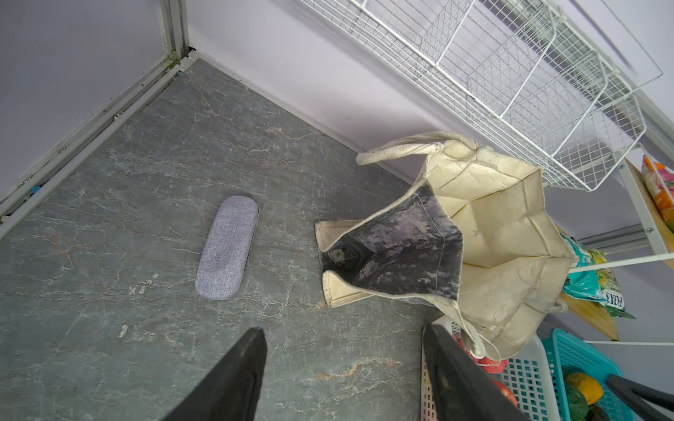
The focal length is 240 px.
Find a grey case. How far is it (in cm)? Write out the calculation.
Pixel: (232, 230)
Opposite edges: (206, 242), (248, 253)
Size in the image = sqrt((248 - 206)^2 + (253 - 242)^2) = 43 px
Physical size: about 6.4 cm
Depth = focal length * physical size / size in the image = 240 * 6.4 / 43 = 35.7 cm
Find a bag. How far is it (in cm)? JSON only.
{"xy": [471, 206], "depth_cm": 47.4}
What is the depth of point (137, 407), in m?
0.283
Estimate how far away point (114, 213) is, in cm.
34.7
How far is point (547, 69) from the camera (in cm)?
40.6
